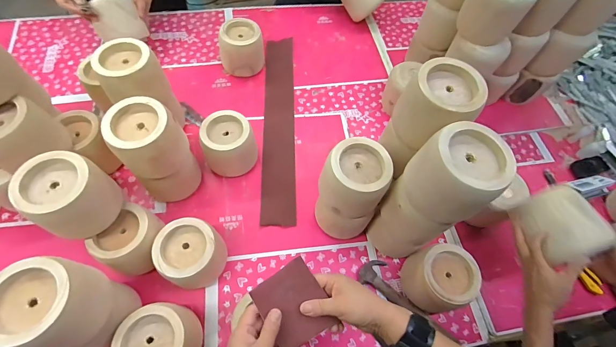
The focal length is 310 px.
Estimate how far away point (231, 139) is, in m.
0.736
